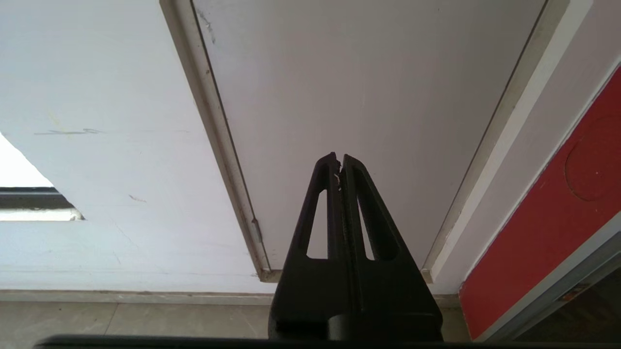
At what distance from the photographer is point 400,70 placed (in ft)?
1.721

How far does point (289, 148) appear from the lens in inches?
25.90

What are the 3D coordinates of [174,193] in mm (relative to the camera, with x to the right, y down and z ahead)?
(-315, 38, 729)

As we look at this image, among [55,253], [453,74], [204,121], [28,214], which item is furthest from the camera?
[55,253]

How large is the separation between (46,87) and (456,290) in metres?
1.189

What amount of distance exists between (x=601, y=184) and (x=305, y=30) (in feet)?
1.728

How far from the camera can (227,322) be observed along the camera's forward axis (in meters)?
1.133

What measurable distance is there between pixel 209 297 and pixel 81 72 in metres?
0.865

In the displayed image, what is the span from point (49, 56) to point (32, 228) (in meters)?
0.611

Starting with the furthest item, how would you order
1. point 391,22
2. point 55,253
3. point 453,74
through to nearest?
1. point 55,253
2. point 453,74
3. point 391,22

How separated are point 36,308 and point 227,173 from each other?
1118mm

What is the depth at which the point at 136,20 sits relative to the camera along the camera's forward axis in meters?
0.452

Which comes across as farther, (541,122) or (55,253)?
(55,253)

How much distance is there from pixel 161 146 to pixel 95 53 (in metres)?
0.193

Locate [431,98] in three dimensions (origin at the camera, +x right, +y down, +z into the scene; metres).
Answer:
(0.215, -0.141, 0.561)

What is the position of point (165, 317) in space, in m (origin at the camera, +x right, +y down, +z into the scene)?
(-0.535, 0.519, 1.153)

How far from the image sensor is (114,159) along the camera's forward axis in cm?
65.6

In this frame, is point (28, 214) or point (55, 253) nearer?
point (28, 214)

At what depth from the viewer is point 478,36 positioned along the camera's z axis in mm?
480

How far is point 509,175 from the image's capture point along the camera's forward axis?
64.8cm

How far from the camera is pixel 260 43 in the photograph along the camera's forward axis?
1.637 ft

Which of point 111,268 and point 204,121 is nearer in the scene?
point 204,121

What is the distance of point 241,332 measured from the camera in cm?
110.6
